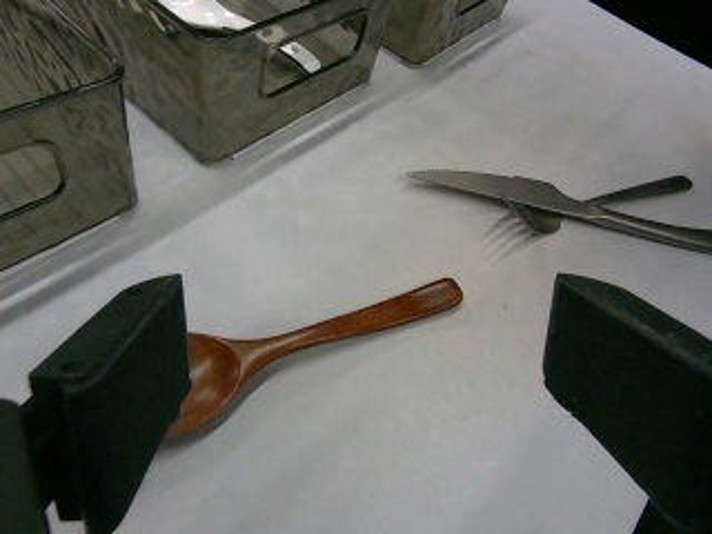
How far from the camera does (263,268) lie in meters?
0.235

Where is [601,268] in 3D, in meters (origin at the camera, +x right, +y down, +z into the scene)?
(0.145, 0.001, 0.293)

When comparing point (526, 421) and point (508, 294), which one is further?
point (508, 294)

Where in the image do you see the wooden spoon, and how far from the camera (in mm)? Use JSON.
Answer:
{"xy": [303, 339], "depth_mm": 211}

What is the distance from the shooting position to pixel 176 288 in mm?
90

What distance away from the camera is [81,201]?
20.4 centimetres

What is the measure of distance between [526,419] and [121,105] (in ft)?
0.726

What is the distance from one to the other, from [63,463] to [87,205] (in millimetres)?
176

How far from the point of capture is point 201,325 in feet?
0.692

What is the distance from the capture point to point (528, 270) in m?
0.278

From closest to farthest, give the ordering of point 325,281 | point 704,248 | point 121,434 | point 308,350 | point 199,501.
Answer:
1. point 121,434
2. point 199,501
3. point 308,350
4. point 325,281
5. point 704,248

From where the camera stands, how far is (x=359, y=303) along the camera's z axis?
0.779 ft

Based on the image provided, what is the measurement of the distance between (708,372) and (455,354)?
171 millimetres

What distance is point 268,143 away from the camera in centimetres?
28.3

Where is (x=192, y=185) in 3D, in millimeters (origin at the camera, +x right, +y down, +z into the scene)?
(-87, -43, 253)

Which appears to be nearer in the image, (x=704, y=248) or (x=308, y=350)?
(x=308, y=350)

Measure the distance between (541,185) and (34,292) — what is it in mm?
282

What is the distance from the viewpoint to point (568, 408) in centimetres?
9.4
